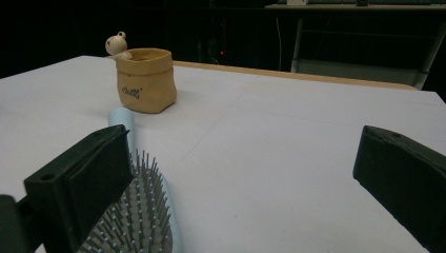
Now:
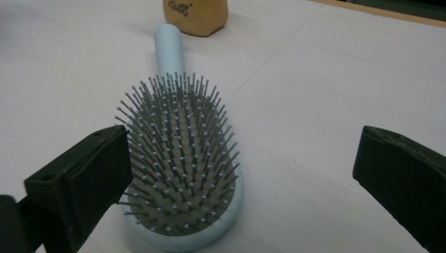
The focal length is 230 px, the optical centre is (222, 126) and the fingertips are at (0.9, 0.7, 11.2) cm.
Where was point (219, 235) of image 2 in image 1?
out of view
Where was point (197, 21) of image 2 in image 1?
[148, 101]
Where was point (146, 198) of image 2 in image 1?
out of view
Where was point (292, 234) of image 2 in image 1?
out of view
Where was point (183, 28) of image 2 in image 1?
[137, 108]
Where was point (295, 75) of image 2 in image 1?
[236, 137]
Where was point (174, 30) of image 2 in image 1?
[125, 111]
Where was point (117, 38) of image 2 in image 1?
[74, 123]
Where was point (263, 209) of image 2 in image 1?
out of view
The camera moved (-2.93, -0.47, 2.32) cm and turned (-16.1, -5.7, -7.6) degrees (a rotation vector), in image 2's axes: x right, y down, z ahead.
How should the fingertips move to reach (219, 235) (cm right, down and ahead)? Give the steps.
Match in image 1: out of view, so can't triangulate
Estimated depth ≈ 11.8 cm
Right of the camera = (x - centre x) * depth / focal length = (219 - 222) * 11.8 / 230 = -0.2 cm
Down from the camera = (y - centre y) * depth / focal length = (235 - 126) * 11.8 / 230 = 5.6 cm
Offset = (right, down, depth) - fingertips = (-0.2, 5.6, 11.8) - (0.9, 0.7, 11.2) = (-1.1, 4.9, 0.6) cm
Would closing now pinch that exact spot? no
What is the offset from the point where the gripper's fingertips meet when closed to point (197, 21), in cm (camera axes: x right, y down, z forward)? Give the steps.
Match in image 1: (148, 101)
Lens distortion: small
With the camera's turn undone = (148, 101) rotated by (16.1, 5.7, 7.6) degrees = (176, 25)
Parallax in x = 176 - 197 = -21 px
Pixels from centre = 176 - 222 = -46 px
Depth = (focal length * move right - pixels from centre * move ahead) / parallax = (230 * (-2.93) - (-46) * 2.32) / (-21) = (-673.9 - (-106.72)) / (-21) = -567.18 / (-21) = 27.0 cm
Right of the camera = (x - centre x) * depth / focal length = (197 - 222) * 27.0 / 230 = -2.9 cm
Down from the camera = (y - centre y) * depth / focal length = (21 - 126) * 27.0 / 230 = -12.3 cm
Offset = (right, down, depth) - fingertips = (-2.9, -12.3, 27.0) - (0.9, 0.7, 11.2) = (-3.8, -13.0, 15.8) cm
Would closing now pinch that exact spot? no
